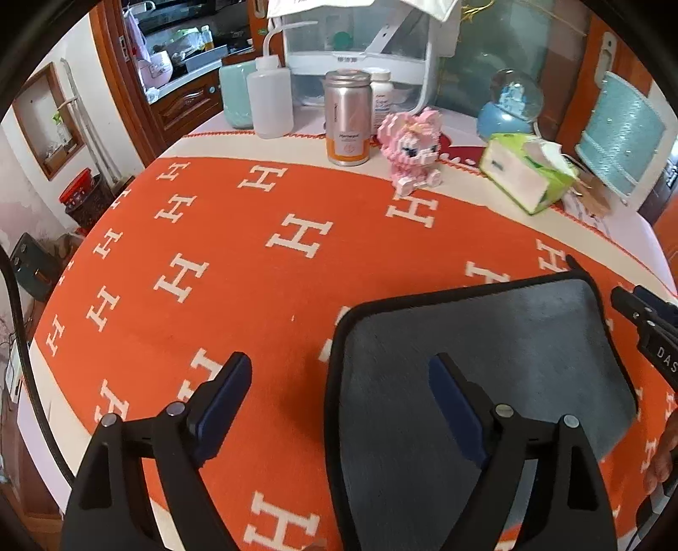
Q: How far is it from the white squeeze bottle seen at (269, 101) over to the silver can seen at (347, 119), in mm? Format: JSON
A: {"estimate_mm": 139}
Q: Who's farther from the camera here, the orange tablecloth seen at (237, 271) or the white squeeze bottle seen at (269, 101)? Format: JSON
A: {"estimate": "white squeeze bottle"}
Q: What's the camera depth reading for the grey towel seen at (478, 351), in mm? Format: JSON
A: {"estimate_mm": 163}
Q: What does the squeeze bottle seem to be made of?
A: It seems to be made of translucent white plastic.
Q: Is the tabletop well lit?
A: Yes, evenly and brightly lit
Q: camera to the point at (338, 161) longer than camera to the silver can seen at (347, 119)? Format: JSON
A: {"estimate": true}
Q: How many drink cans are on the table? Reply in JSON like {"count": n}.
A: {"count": 1}
